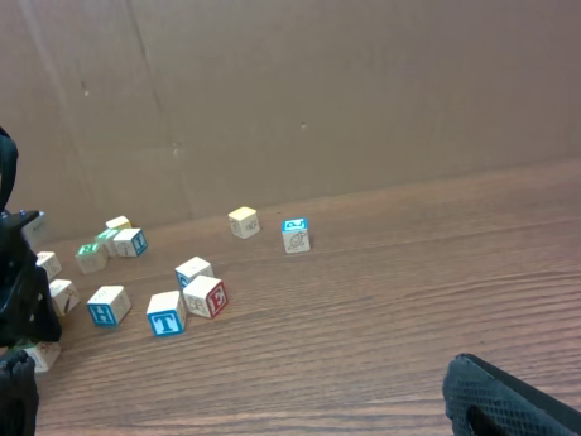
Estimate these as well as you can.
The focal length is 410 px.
1. From the camera's view, if the gripper moved a little rightward, would the space between it and the blue-faced cube at (166, 308) get smaller or larger?
larger
2. Rotating the image by a half turn, which half holds the blue-faced cube at (166, 308), right or left?
right
